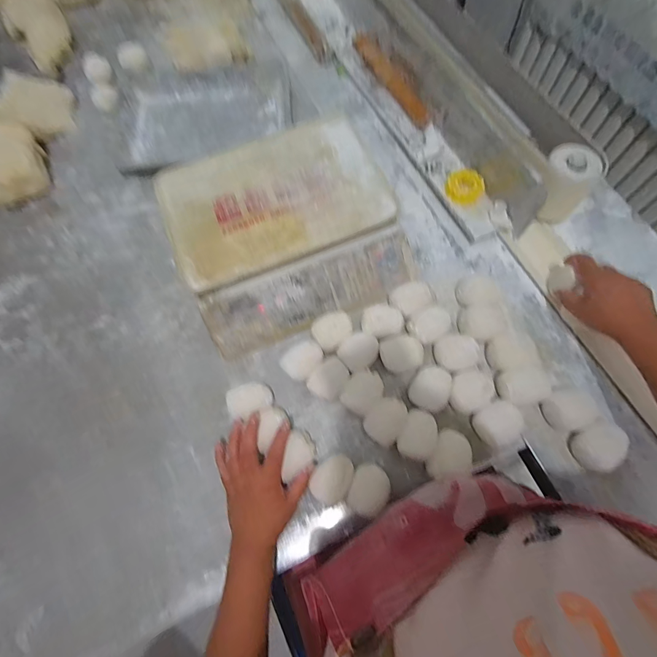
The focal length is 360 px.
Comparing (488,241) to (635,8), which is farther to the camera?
(635,8)

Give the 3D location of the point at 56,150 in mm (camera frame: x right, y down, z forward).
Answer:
(-563, -369, 735)

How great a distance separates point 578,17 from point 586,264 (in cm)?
116.2

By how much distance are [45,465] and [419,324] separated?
23.49 inches

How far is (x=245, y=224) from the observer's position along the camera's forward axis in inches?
20.98

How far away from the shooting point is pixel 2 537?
0.494 m

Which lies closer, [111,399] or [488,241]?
[111,399]

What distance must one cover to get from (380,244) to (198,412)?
0.381 meters

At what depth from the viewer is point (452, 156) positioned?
0.667 meters

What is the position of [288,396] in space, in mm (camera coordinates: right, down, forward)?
(-60, 102, 532)

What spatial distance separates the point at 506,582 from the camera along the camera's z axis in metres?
0.258

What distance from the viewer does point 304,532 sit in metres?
0.471

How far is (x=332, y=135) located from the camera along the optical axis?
57.9cm

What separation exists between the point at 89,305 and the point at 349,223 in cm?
46.6

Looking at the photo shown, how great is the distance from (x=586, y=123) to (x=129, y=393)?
5.198 ft

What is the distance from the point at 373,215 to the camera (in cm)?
52.7

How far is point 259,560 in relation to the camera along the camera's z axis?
16.25 inches

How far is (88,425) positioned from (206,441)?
0.188m

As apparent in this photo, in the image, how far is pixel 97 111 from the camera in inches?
29.89

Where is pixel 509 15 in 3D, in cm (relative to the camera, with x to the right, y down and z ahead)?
(73.0, -125.9, 143.0)

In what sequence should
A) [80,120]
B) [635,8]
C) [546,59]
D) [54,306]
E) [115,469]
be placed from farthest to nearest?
[546,59] → [635,8] → [80,120] → [54,306] → [115,469]

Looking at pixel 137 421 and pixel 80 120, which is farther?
pixel 80 120

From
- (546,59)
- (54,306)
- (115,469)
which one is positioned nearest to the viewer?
(115,469)
